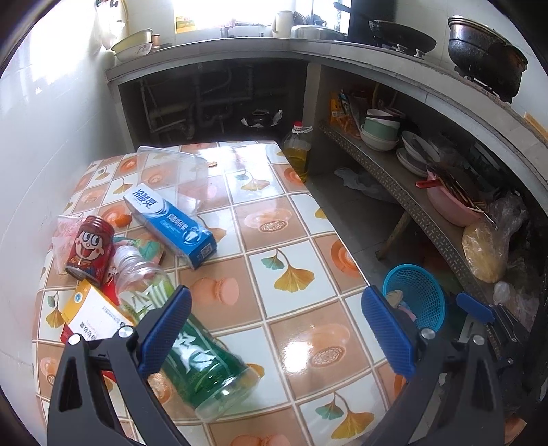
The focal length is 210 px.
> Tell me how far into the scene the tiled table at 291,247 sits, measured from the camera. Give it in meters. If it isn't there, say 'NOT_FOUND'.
It's 0.296 metres away.
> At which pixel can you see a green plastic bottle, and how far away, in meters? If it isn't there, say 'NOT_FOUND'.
192,347, 0.146 metres
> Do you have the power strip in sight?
Nope
